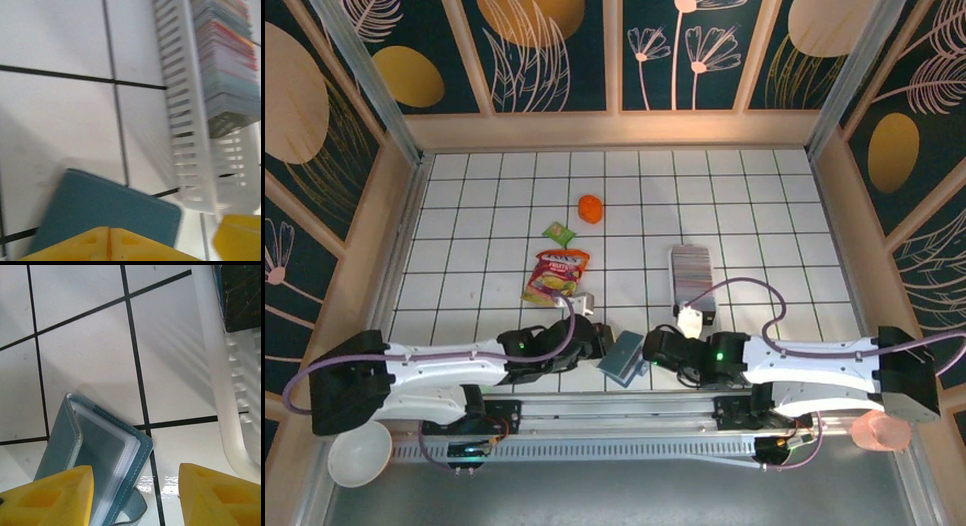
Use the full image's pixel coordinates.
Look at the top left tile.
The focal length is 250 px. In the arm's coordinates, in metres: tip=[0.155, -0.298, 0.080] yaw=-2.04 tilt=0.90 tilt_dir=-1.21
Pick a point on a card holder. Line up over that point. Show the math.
Card holder: at (106, 207)
Going straight down, the gripper lands at: (28, 220)
Offset right in the picture ~ 0.034 m
Offset up in the picture ~ 0.008 m
Picture right, in the arm's axes = (cos(yaw), sin(yaw)) = (cos(-2.04), sin(-2.04)) = (-0.452, -0.892)
Picture up, in the arm's axes = (-sin(yaw), cos(yaw)) = (0.892, -0.452)
Move = offset right * picture right + offset up * picture up = 0.034 * (-0.452, -0.892) + 0.008 * (0.892, -0.452) = (-0.008, -0.034) m
Target = tip + move = (0.155, -0.298) + (-0.008, -0.034) = (0.147, -0.332) m
Length of the move = sqrt((-0.008)**2 + (-0.034)**2) = 0.035 m
Lined up before the move (within 0.02 m)? 0.035 >= 0.02, so no
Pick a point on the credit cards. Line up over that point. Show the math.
Credit cards: at (227, 51)
Going straight down, the gripper lands at: (28, 220)
Offset right in the picture ~ 0.147 m
Offset up in the picture ~ 0.136 m
Picture right, in the arm's axes = (cos(yaw), sin(yaw)) = (cos(-2.04), sin(-2.04)) = (-0.452, -0.892)
Picture up, in the arm's axes = (-sin(yaw), cos(yaw)) = (0.892, -0.452)
Move = offset right * picture right + offset up * picture up = 0.147 * (-0.452, -0.892) + 0.136 * (0.892, -0.452) = (0.055, -0.193) m
Target = tip + move = (0.155, -0.298) + (0.055, -0.193) = (0.210, -0.491) m
Length of the move = sqrt(0.055**2 + (-0.193)**2) = 0.201 m
Lined up before the move (within 0.02 m)? 0.201 >= 0.02, so no
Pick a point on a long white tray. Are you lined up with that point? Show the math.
Long white tray: at (189, 122)
Going straight down, the gripper lands at: (28, 220)
Offset right in the picture ~ 0.132 m
Offset up in the picture ~ 0.077 m
Picture right, in the arm's axes = (cos(yaw), sin(yaw)) = (cos(-2.04), sin(-2.04)) = (-0.452, -0.892)
Picture up, in the arm's axes = (-sin(yaw), cos(yaw)) = (0.892, -0.452)
Move = offset right * picture right + offset up * picture up = 0.132 * (-0.452, -0.892) + 0.077 * (0.892, -0.452) = (0.009, -0.153) m
Target = tip + move = (0.155, -0.298) + (0.009, -0.153) = (0.164, -0.451) m
Length of the move = sqrt(0.009**2 + (-0.153)**2) = 0.153 m
Lined up (within 0.02 m)? 0.153 >= 0.02, so no
